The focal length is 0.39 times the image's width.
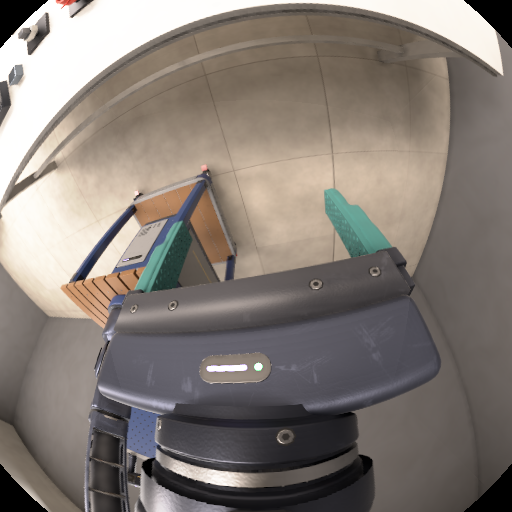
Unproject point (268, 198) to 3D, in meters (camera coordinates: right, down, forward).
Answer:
(0.079, -0.363, 1.217)

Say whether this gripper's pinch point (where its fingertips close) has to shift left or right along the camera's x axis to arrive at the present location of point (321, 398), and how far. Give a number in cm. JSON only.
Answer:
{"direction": "right", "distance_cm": 1.6}

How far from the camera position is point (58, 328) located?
7.753ft

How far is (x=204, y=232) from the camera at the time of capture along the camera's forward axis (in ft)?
3.894

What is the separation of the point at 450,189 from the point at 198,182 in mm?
1837

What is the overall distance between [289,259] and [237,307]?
1.529m

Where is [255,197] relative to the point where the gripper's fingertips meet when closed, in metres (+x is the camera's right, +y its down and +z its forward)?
(-0.001, -0.336, 1.062)

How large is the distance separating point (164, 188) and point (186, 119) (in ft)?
1.363

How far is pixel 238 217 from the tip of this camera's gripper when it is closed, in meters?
1.184

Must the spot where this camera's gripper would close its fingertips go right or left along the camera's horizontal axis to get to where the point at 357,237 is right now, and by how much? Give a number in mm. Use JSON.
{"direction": "right", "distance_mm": 53}

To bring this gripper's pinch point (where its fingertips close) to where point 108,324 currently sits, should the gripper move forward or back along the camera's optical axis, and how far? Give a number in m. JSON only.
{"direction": "forward", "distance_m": 0.296}

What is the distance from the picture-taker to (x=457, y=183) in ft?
2.848

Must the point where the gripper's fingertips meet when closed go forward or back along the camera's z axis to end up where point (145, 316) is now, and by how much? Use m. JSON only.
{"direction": "back", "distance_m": 0.084}

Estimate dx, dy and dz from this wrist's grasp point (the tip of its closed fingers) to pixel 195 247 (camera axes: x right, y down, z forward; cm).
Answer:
(-24.4, -0.3, 63.1)

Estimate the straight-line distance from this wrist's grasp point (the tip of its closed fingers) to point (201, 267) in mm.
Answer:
699

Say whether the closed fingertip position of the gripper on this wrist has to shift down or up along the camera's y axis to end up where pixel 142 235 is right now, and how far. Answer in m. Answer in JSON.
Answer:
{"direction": "up", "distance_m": 0.048}

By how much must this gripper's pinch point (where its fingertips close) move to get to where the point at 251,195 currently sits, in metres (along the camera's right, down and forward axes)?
(-0.026, -0.346, 1.052)

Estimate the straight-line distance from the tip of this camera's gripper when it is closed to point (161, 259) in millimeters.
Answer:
75

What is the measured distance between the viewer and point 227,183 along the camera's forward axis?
1144 mm

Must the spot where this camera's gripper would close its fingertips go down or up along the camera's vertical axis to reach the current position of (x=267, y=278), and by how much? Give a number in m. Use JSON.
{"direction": "down", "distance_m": 0.039}
